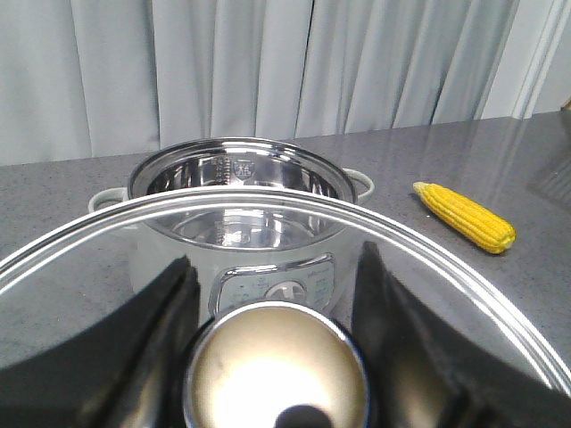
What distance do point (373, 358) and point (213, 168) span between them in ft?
1.50

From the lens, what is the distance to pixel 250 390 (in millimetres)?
90

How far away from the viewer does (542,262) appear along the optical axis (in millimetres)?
625

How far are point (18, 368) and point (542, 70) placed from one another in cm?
131.0

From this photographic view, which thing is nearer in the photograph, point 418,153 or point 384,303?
point 384,303

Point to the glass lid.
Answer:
(428, 259)

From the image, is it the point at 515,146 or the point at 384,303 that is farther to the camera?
the point at 515,146

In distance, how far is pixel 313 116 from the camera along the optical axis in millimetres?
929

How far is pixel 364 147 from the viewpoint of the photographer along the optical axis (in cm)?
92.9

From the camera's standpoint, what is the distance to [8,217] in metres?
0.59

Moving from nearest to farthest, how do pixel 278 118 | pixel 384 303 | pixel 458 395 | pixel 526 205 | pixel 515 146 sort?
pixel 458 395 < pixel 384 303 < pixel 526 205 < pixel 278 118 < pixel 515 146

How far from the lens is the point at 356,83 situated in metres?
0.93

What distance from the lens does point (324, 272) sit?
365mm

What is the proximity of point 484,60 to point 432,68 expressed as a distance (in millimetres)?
166

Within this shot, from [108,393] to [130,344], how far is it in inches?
0.51

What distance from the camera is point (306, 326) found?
0.10 m

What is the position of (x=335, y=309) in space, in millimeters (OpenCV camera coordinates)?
(49, 117, 443)

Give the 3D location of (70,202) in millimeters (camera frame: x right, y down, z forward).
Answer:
(-309, 12, 632)
